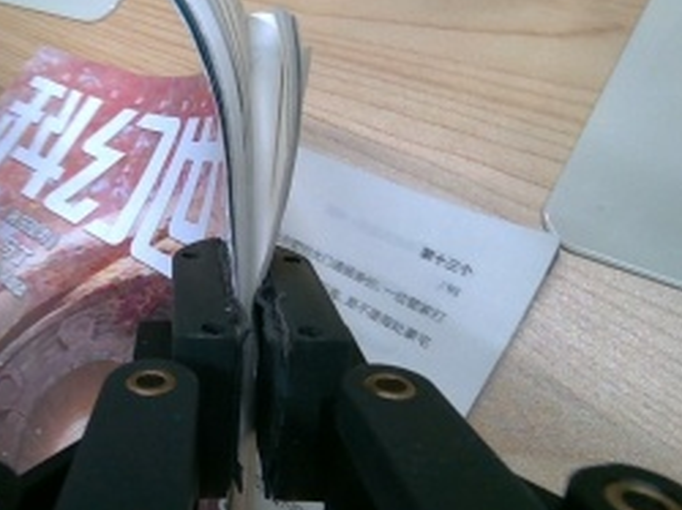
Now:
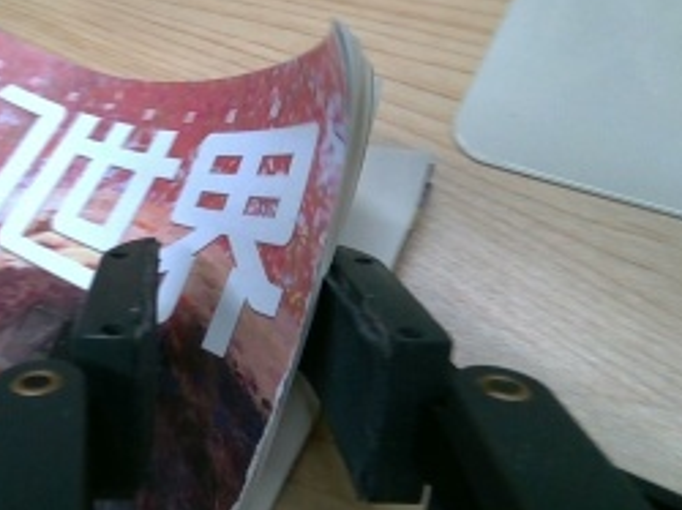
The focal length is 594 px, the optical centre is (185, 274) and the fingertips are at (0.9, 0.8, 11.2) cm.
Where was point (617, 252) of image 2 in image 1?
out of view
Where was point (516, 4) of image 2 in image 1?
[607, 91]
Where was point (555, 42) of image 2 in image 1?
[644, 137]
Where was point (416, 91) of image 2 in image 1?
[509, 178]
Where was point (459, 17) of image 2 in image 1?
[551, 106]
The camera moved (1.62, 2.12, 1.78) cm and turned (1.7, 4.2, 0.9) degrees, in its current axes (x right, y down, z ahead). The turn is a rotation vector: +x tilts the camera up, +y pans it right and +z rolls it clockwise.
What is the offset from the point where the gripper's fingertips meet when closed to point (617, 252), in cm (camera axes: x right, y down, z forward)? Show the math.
Same point in image 1: out of view, so can't triangulate
Depth by eye ≈ 11.1 cm
Right of the camera = (x - centre x) · depth / focal length = (617 - 185) · 11.1 / 594 = 8.1 cm
Down from the camera = (y - centre y) · depth / focal length = (252 - 274) · 11.1 / 594 = -0.4 cm
Offset = (right, down, depth) - fingertips = (8.1, -0.4, 11.1) - (0.9, 0.8, 11.2) = (7.2, -1.2, -0.1) cm
Between the fingers? no
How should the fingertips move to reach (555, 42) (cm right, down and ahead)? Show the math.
Same point in image 1: (644, 137)
Lens distortion: small
Corrected for the turn = (644, 137) rotated by (-1.7, -4.2, -0.9) degrees = (574, 155)
Shift in y = 155 - 42 = 113 px
Pixels from centre = 155 - 274 = -119 px
Depth = (focal length · move down - pixels from centre · move ahead) / shift = (594 · 2.12 - (-119) · 1.78) / 113 = (1259.28 - (-211.82)) / 113 = 1471.1 / 113 = 13.0 cm
Right of the camera = (x - centre x) · depth / focal length = (555 - 185) · 13.0 / 594 = 8.1 cm
Down from the camera = (y - centre y) · depth / focal length = (42 - 274) · 13.0 / 594 = -5.1 cm
Offset = (right, down, depth) - fingertips = (8.1, -5.1, 13.0) - (0.9, 0.8, 11.2) = (7.2, -5.9, 1.8) cm
Between the fingers? no
